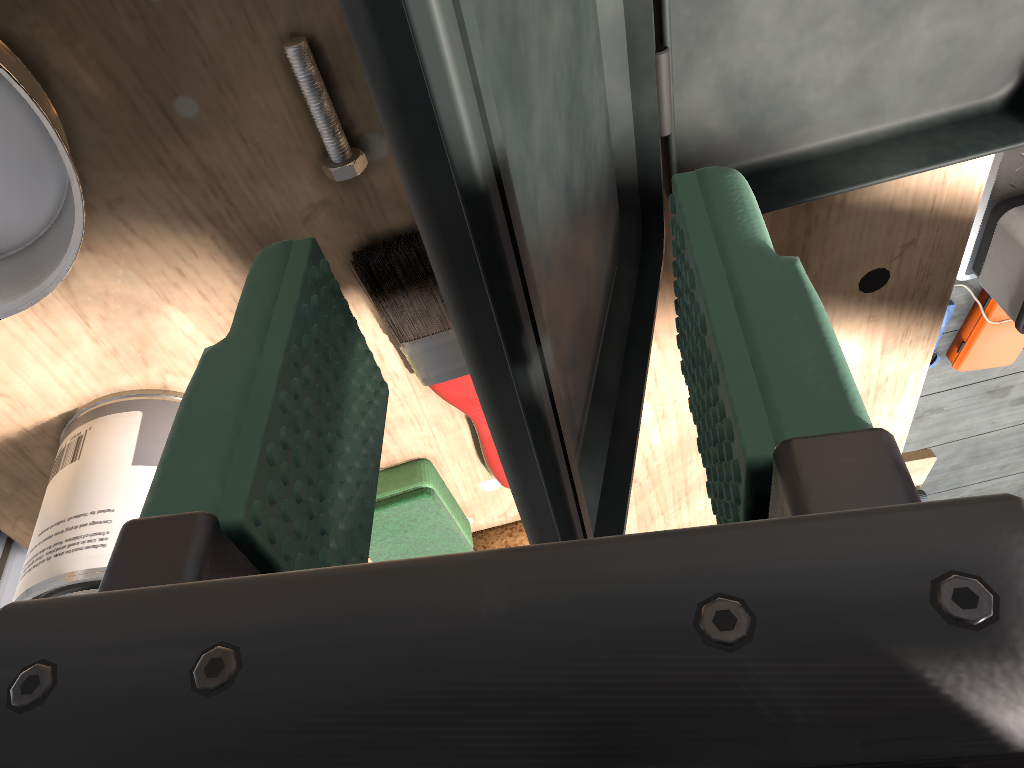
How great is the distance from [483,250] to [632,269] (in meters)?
0.231

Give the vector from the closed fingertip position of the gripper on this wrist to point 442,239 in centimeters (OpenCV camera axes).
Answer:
(-1.2, -1.0, 0.5)

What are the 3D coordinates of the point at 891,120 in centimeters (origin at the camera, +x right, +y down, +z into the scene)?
(18.3, -12.7, 37.3)

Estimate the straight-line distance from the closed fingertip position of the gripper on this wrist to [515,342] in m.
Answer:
0.012

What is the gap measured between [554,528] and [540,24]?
0.133 m

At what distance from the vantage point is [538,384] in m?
0.149

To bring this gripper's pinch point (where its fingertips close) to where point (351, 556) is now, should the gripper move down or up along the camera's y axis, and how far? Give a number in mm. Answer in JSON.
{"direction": "down", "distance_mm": 41}

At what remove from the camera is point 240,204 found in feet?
1.160

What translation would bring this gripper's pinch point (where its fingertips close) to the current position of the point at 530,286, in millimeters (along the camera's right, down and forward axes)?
(3, -2, 6)

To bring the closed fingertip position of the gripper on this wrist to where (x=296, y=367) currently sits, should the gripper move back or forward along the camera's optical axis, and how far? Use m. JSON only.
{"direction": "back", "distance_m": 0.024}

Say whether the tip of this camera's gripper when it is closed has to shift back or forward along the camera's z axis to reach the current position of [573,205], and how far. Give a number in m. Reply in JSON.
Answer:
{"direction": "forward", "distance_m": 0.120}

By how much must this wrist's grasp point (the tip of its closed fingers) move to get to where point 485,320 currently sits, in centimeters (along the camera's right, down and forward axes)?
(-0.5, 0.3, 1.7)

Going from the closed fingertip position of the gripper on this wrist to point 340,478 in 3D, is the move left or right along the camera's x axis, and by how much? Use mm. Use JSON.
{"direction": "left", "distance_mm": 26}

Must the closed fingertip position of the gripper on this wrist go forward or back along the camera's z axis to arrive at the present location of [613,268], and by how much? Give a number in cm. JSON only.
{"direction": "forward", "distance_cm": 20.0}

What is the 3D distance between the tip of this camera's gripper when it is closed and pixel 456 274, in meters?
0.015

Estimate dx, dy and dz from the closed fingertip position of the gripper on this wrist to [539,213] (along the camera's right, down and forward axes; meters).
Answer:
(0.008, -0.031, 0.080)

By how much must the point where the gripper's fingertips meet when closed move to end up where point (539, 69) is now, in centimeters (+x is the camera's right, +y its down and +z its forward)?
(0.7, -6.8, 7.3)

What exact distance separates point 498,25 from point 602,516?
6.42 inches

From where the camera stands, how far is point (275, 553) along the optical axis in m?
0.093

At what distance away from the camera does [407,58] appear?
0.109m
